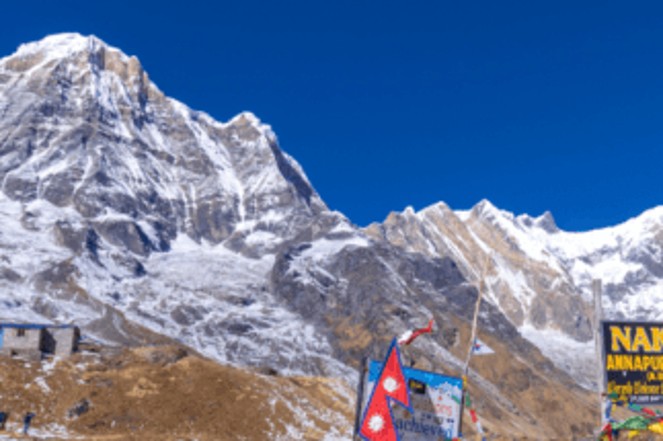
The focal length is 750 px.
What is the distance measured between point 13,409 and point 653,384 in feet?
164

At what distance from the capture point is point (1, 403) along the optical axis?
54.7m

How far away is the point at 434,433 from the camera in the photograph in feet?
38.6

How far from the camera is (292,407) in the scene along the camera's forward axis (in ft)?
198

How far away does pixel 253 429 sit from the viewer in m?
55.2

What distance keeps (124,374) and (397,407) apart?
173ft

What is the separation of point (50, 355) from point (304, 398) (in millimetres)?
21483

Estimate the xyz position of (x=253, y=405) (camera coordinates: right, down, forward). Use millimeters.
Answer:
(-5762, 14485, 58470)

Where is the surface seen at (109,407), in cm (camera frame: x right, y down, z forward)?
(-1540, 1371, 5615)

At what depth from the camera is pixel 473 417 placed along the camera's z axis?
11979mm

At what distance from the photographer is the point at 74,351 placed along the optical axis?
7284 centimetres

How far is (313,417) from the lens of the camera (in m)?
60.1

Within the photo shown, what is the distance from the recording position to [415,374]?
11996mm

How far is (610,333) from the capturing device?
13843 mm

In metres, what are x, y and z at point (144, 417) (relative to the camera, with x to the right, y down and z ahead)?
(-12.95, 14.37, 55.46)
